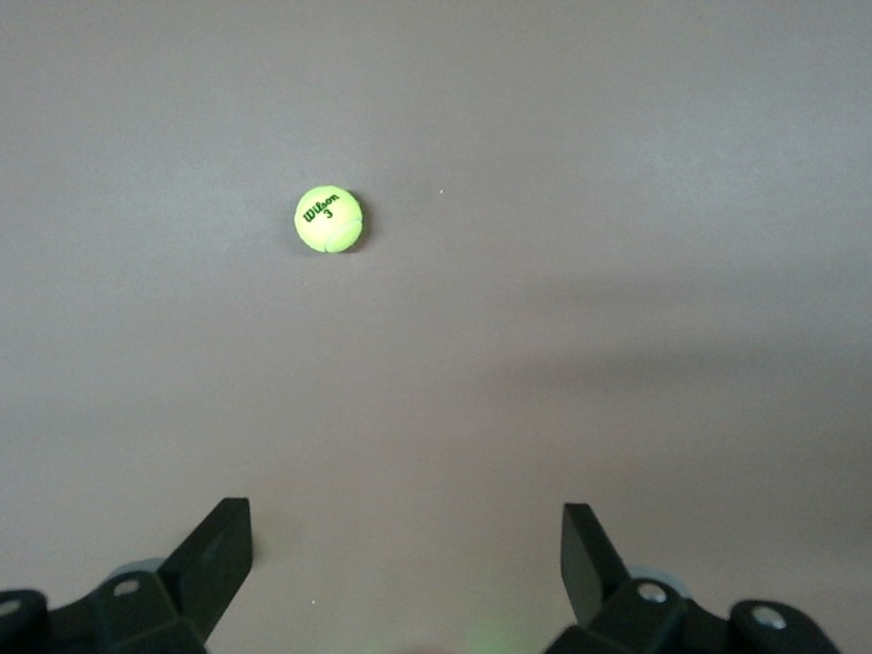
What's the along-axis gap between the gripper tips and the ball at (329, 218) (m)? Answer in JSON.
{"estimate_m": 0.38}
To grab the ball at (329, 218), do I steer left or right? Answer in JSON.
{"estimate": "left"}
